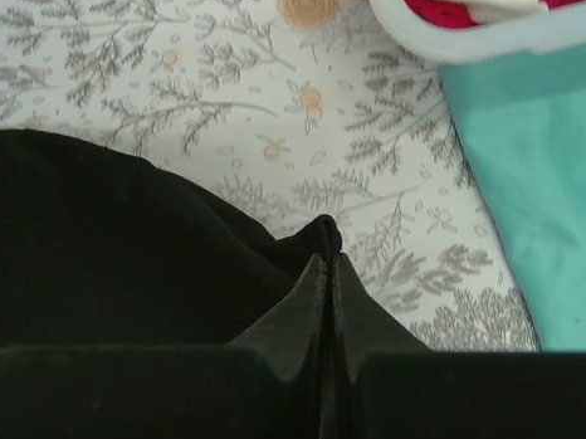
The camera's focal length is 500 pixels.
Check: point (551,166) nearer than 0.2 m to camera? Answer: No.
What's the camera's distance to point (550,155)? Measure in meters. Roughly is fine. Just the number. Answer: 0.28
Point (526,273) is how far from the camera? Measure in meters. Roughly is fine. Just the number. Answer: 0.28
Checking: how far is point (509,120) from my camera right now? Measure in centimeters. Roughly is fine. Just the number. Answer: 28
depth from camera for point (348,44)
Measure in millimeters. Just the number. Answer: 312
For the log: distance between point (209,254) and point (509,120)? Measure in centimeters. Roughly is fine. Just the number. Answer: 19
